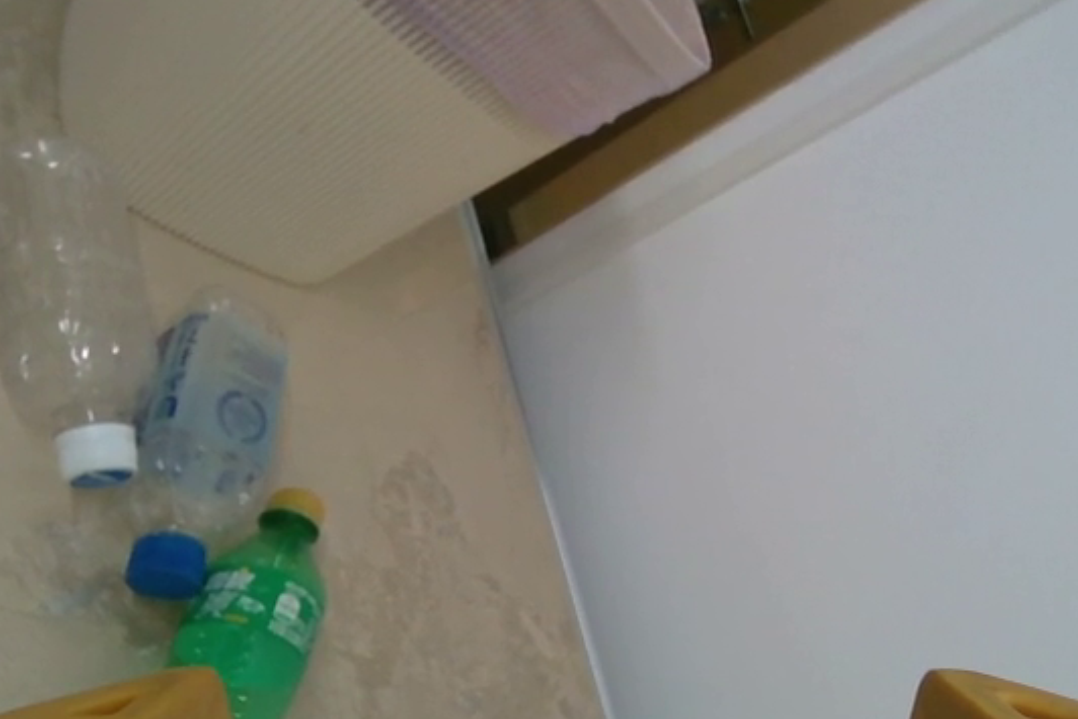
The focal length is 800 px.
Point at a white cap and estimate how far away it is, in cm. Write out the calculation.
Pixel: (96, 452)
Opposite edges: (96, 424), (96, 487)
Span in pixels = 487 - 424 = 63 px
True span ≈ 2.8 cm
Distance = focal length × true span / span in pixels = 800 × 2.8 / 63 = 35.6 cm
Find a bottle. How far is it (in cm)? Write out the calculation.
Pixel: (250, 626)
Opposite edges: (179, 630), (304, 670)
Span in pixels = √((304 - 179)² + (670 - 630)²) = 131 px
True span ≈ 5.7 cm
Distance = focal length × true span / span in pixels = 800 × 5.7 / 131 = 34.8 cm
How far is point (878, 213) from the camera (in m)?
0.673
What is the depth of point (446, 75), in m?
0.387
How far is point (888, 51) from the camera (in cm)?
68.5
